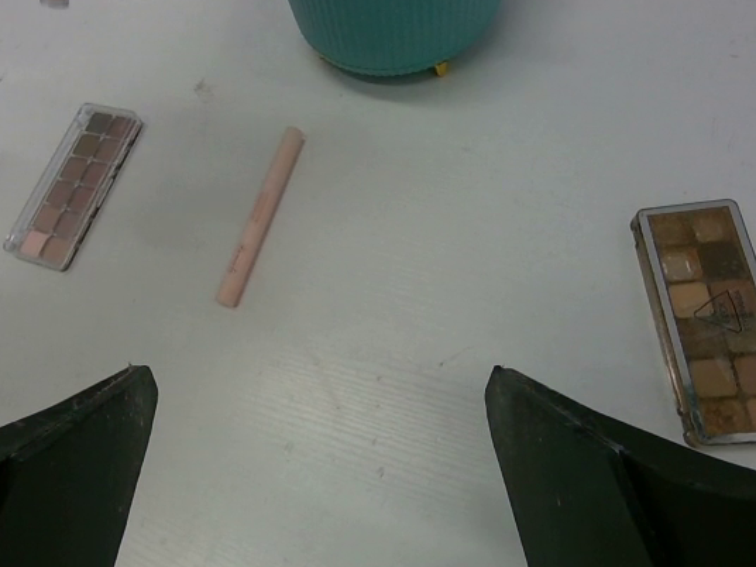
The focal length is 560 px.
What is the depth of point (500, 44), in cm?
37.7
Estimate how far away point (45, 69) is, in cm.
46.2
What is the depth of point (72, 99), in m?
0.443
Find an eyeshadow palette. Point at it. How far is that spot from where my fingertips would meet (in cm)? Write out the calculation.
Where the fingertips would meet: pixel (317, 378), depth ≈ 14.9 cm
Eyeshadow palette: pixel (708, 296), depth ≈ 28.7 cm
Forward = object depth - fingertip depth = 28.7 - 14.9 = 13.8 cm
Right of the fingertips ≈ 20.5 cm
Down from the fingertips ≈ -2.3 cm
Straight-line distance = √(forward² + right² + down²) = √(13.8² + 20.5² + (-2.3)²) = 24.8 cm
